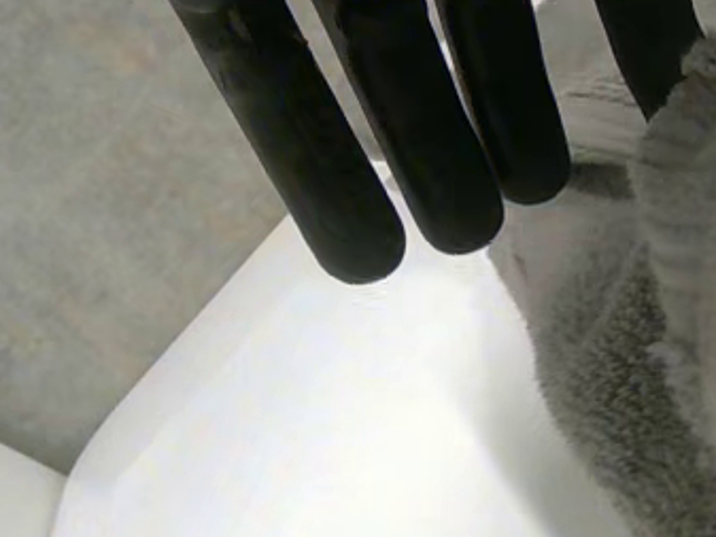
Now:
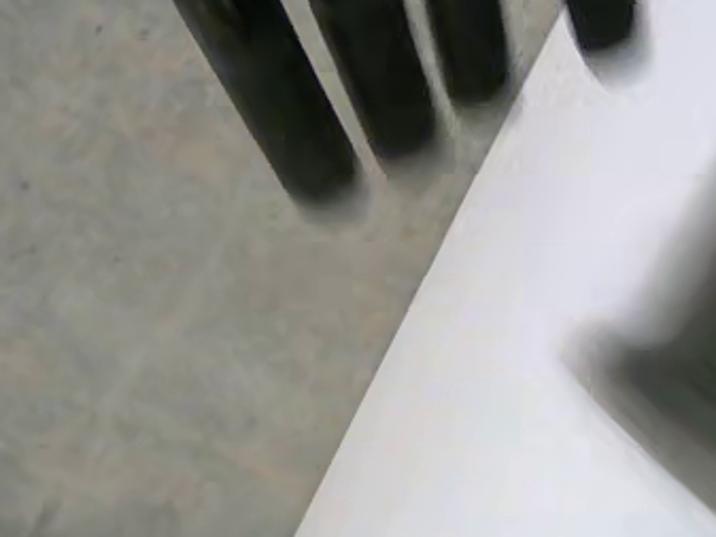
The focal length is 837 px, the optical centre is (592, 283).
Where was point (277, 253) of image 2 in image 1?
[163, 154]
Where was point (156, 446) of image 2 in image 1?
[7, 295]
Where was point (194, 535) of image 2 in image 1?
[23, 384]
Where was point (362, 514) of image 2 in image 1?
[175, 389]
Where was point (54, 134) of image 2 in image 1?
out of view
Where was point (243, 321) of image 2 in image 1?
[117, 205]
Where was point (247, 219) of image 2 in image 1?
[143, 118]
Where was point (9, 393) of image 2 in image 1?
out of view
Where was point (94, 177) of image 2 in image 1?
[12, 46]
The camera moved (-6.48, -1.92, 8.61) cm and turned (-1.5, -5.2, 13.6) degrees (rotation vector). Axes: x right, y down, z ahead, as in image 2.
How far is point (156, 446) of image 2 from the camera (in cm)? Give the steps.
Match in image 1: (7, 295)
Lens distortion: too large to triangulate
Depth ≈ 50.0 cm
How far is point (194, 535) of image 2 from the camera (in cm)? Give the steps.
Match in image 1: (23, 384)
Lens distortion: too large to triangulate
Depth ≈ 51.8 cm
